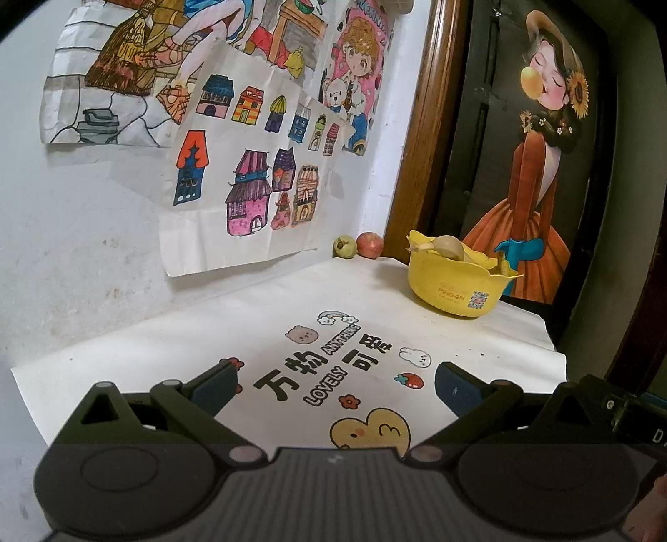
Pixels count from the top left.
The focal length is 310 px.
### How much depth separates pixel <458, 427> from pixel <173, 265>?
The gap is 8.7 inches.

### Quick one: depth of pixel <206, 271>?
About 13.9 inches from the camera.

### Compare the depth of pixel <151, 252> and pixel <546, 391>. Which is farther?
Pixel <546, 391> is the farther one.

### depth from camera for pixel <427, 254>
Depth: 17.6 inches.

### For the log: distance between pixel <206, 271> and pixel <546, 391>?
They're about 18.0 inches apart.

